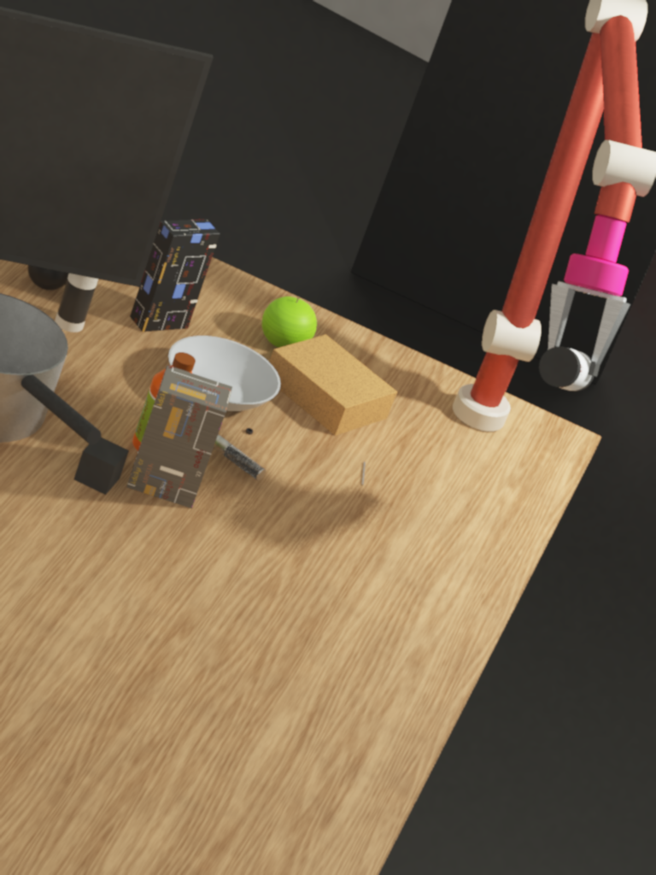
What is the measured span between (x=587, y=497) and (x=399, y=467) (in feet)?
4.884

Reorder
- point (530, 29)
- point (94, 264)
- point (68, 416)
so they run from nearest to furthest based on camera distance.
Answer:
point (68, 416), point (94, 264), point (530, 29)

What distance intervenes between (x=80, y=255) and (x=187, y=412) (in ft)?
1.183

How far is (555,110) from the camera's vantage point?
5.326 m

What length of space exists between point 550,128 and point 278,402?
172.6 cm

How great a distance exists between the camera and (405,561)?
3.577 meters

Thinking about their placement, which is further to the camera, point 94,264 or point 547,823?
point 547,823

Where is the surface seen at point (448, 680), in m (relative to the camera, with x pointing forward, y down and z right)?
(3.387, 0.316, 0.157)

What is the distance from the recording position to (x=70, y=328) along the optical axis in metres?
3.786

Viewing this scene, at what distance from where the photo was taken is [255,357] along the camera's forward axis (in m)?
3.819

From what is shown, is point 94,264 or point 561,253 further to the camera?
point 561,253

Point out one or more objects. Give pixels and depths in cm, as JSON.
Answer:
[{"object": "box", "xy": [331, 384], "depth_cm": 379.6}]

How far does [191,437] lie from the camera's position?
3.461 metres

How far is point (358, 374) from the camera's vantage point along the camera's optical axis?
3.843 metres

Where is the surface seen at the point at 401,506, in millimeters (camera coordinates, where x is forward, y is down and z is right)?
(3687, 97, 105)

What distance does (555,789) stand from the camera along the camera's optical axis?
4401 millimetres

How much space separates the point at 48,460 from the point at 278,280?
81.23 inches

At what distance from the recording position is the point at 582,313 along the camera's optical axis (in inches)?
216.93
